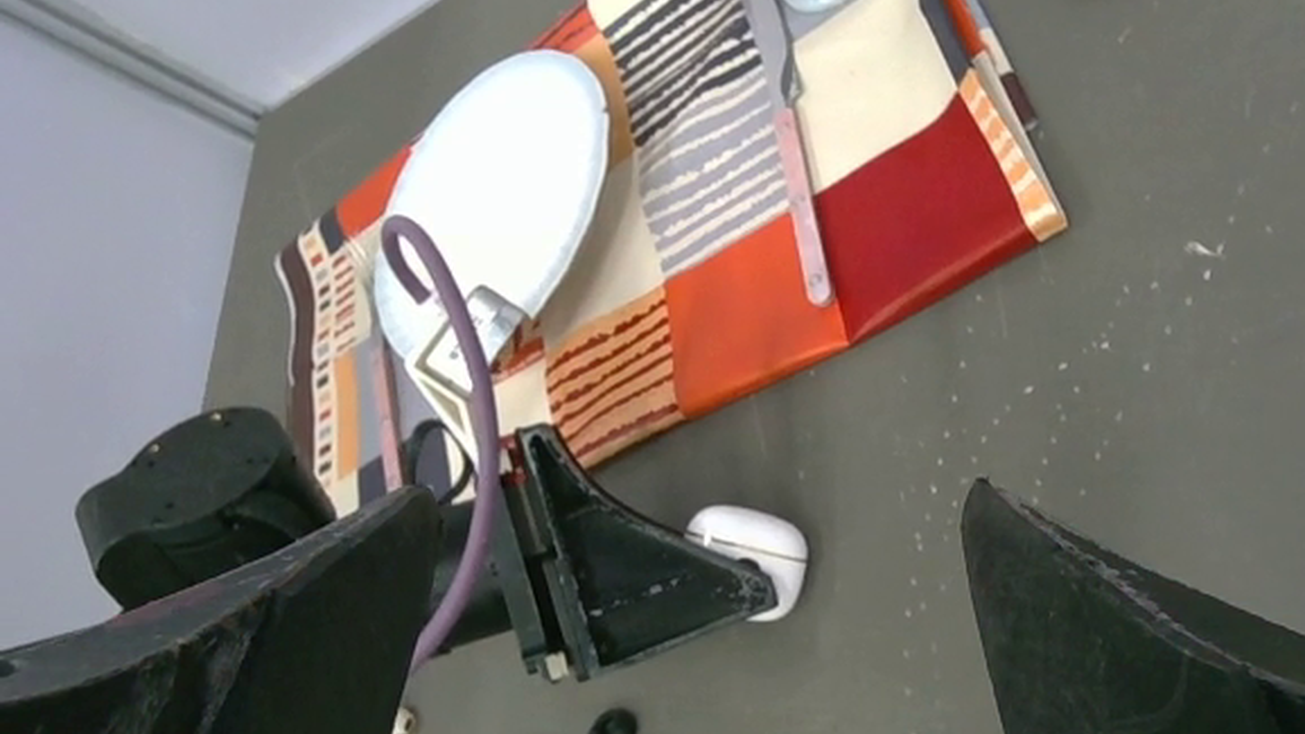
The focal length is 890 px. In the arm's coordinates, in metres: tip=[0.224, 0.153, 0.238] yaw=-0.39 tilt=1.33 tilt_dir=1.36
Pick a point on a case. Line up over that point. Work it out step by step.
Case: at (752, 556)
Going straight down, the gripper lands at: (1071, 642)
Error right in the picture ≈ -0.120 m
Error up in the picture ≈ 0.042 m
Picture right, in the arm's axes = (cos(yaw), sin(yaw)) = (cos(-0.39), sin(-0.39)) = (0.925, -0.380)
Picture up, in the arm's axes = (-sin(yaw), cos(yaw)) = (0.380, 0.925)
Move = error right · picture right + error up · picture up = -0.120 · (0.925, -0.380) + 0.042 · (0.380, 0.925) = (-0.095, 0.084) m
New position = tip + move = (0.224, 0.153) + (-0.095, 0.084) = (0.129, 0.237) m
Length of the move = √((-0.095)² + 0.084²) = 0.127 m
Already lined up (within 0.02 m)? 0.127 ≥ 0.02, so no
